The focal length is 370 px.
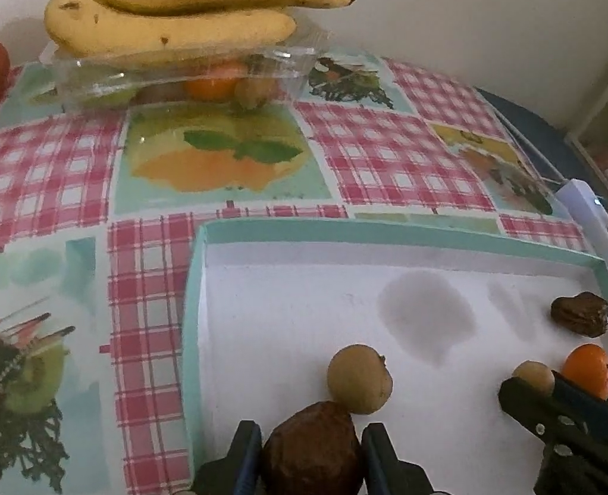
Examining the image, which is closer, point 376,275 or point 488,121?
point 376,275

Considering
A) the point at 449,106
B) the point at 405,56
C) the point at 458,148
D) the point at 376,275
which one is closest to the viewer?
the point at 376,275

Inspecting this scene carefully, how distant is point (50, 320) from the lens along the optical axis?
0.130m

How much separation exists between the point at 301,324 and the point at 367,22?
1.148 ft

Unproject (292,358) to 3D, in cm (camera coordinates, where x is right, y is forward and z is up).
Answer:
(-0.5, 14.4, -4.5)

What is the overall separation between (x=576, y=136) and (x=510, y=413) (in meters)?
0.558

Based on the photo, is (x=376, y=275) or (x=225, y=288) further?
(x=376, y=275)

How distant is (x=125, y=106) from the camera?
0.729ft

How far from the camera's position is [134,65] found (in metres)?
0.179

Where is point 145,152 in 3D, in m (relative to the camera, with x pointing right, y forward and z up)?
(-0.090, 0.194, 0.059)

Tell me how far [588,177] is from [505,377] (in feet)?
1.421

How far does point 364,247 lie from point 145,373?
0.112m

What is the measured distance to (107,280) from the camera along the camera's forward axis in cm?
14.6

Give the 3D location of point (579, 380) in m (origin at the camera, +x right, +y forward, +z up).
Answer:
(0.160, 0.157, -0.066)

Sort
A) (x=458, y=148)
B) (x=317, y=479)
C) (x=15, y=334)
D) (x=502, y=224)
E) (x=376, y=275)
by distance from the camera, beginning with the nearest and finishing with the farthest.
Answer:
(x=317, y=479) < (x=15, y=334) < (x=376, y=275) < (x=502, y=224) < (x=458, y=148)

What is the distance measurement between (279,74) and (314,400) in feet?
0.626

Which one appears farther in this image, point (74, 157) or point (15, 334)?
point (74, 157)

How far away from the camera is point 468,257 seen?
0.191 metres

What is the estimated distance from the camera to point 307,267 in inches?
6.70

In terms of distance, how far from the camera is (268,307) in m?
0.154

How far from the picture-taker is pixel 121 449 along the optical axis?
4.29 inches

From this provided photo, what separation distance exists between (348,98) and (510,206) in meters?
0.157

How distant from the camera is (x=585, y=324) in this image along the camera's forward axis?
0.187m
